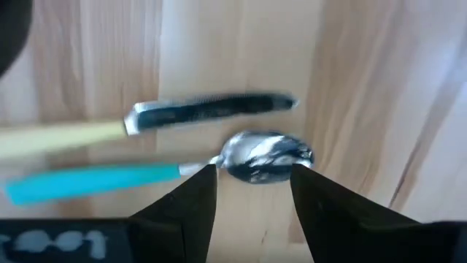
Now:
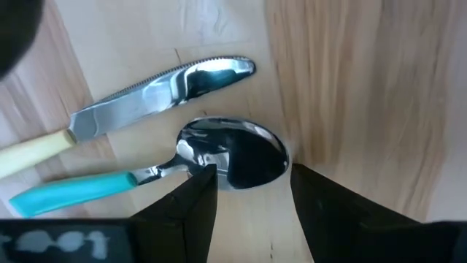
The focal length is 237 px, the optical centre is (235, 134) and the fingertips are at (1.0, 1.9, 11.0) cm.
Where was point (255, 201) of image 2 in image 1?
[266, 197]
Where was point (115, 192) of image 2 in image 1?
[149, 182]
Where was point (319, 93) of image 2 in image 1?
[327, 126]
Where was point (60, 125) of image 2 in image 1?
[108, 113]
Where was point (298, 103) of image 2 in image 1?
[314, 129]
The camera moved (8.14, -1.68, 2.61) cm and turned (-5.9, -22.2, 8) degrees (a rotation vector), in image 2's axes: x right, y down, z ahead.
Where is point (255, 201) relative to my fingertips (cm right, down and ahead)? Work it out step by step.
Match in image 1: (266, 197)
Lens distortion: small
With the camera's turn undone = (266, 197) rotated by (5.9, 22.2, -8) degrees = (376, 166)
Shift in x = 376 - 255 = 121 px
Pixels from centre = 376 - 235 = 141 px
Depth = (focal length * move right - pixels from centre * move ahead) / shift = (237 * 8.14 - 141 * 2.61) / 121 = (1929.18 - 368.01) / 121 = 1561.17 / 121 = 12.9 cm
Right of the camera = (x - centre x) * depth / focal length = (255 - 235) * 12.9 / 237 = 1.1 cm
Down from the camera = (y - centre y) * depth / focal length = (201 - 134) * 12.9 / 237 = 3.6 cm
From the fingertips = (right, down, depth) - fingertips = (1.1, 3.6, 12.9) - (1.0, 1.9, 11.0) = (0.1, 1.7, 1.9) cm
Would the fingertips close on that exact spot? no
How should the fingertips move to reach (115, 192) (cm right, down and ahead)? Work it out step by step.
Match in image 1: (149, 182)
Lens distortion: small
With the camera's turn undone = (149, 182) rotated by (5.9, 22.2, -8) degrees = (250, 159)
Shift in x = 250 - 115 = 135 px
Pixels from centre = 250 - 235 = 15 px
Depth = (focal length * move right - pixels from centre * move ahead) / shift = (237 * 8.14 - 15 * 2.61) / 135 = (1929.18 - 39.15) / 135 = 1890.03 / 135 = 14.0 cm
Right of the camera = (x - centre x) * depth / focal length = (115 - 235) * 14.0 / 237 = -7.1 cm
Down from the camera = (y - centre y) * depth / focal length = (192 - 134) * 14.0 / 237 = 3.4 cm
From the fingertips = (right, down, depth) - fingertips = (-7.1, 3.4, 14.0) - (1.0, 1.9, 11.0) = (-8.1, 1.5, 3.0) cm
Would the fingertips close on that exact spot? no
